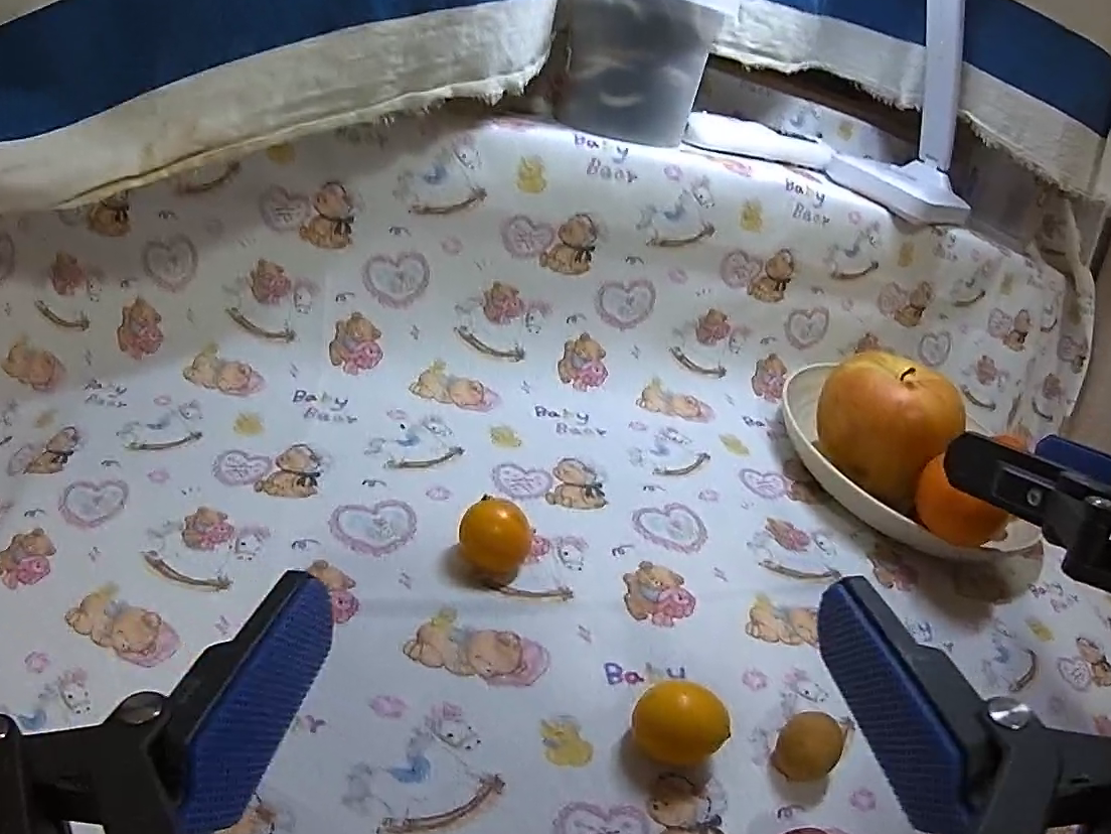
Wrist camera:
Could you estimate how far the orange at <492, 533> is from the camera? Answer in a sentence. The depth is 8.8in.
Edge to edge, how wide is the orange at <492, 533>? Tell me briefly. About 1.2in, judging by the image.
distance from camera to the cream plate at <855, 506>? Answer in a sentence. The camera is 11.4in from the cream plate at <855, 506>.
